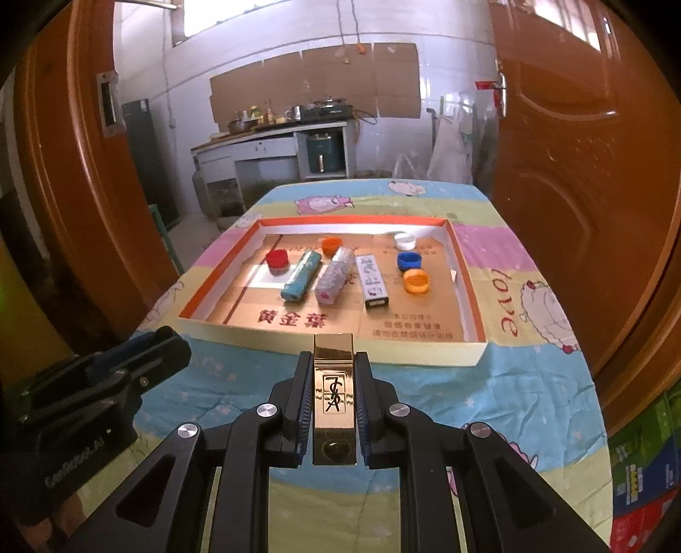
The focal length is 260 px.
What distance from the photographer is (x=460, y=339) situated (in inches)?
8.93

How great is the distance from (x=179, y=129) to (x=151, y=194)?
2.400 feet

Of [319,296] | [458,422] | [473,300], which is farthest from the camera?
[319,296]

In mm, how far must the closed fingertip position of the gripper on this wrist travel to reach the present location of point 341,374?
22

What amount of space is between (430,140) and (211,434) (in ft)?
7.175

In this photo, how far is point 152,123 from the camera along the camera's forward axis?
178.1 cm

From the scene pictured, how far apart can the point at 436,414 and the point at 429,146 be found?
209.0 centimetres

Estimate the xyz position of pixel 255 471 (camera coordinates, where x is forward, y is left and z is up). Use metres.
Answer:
(0.054, 0.021, -0.047)

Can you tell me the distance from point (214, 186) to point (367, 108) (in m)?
1.364

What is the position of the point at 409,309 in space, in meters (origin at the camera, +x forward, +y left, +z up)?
(0.263, -0.076, -0.018)

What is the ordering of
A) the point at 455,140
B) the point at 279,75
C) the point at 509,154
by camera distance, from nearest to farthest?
the point at 509,154 → the point at 455,140 → the point at 279,75

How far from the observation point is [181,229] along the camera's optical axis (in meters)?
2.248

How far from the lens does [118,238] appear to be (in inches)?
9.70

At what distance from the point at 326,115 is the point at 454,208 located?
130.6cm

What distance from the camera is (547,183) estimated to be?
1.675 feet

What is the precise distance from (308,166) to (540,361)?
1811 mm

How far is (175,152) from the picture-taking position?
211.5cm

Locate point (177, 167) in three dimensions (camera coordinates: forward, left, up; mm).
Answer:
(2220, 1692, 1325)

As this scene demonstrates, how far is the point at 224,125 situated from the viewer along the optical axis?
6.215 ft

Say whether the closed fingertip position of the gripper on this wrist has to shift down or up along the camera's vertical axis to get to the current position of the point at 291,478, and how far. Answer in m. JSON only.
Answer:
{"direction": "down", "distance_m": 0.096}

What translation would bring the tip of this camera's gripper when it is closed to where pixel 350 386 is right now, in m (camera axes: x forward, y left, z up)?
(-0.025, -0.005, -0.003)

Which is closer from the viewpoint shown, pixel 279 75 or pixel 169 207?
pixel 279 75

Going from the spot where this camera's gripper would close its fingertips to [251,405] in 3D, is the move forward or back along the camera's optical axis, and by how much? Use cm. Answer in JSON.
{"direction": "forward", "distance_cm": 6.9}

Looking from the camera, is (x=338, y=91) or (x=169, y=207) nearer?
(x=338, y=91)

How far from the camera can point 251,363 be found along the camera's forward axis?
0.764 feet

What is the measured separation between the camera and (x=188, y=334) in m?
0.266
